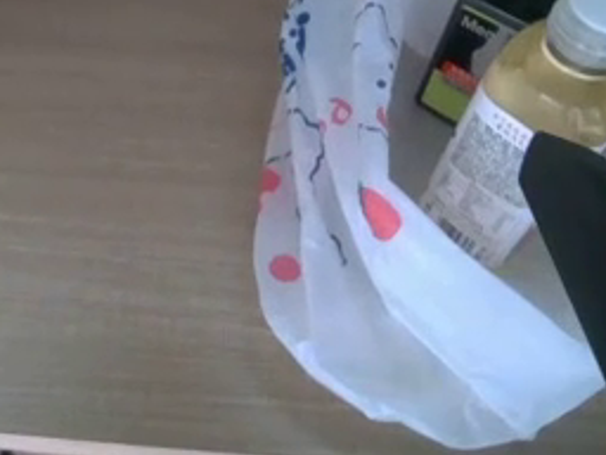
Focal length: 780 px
In three-dimensional space, how far apart are the point at <10, 98> and the point at <136, 178>? Answer in metres.
around 0.106 m
From this vantage point, how far off is the point at <136, 178>? Answer in metres.
around 0.472 m
hey which is further back, the point at <74, 103> or the point at <595, 93>
the point at <74, 103>
Could you check if the point at <10, 98> is closer to the camera than 1 m?
yes
Is the point at <405, 392> set back farther from the camera than the point at <211, 100>?
no
How far from the camera would you say the point at <555, 60> is? Answer in metres.
around 0.363 m
Could you tell me how far apart the point at <74, 103> and the point at <211, 100> really are? Answer in metres.
around 0.092 m
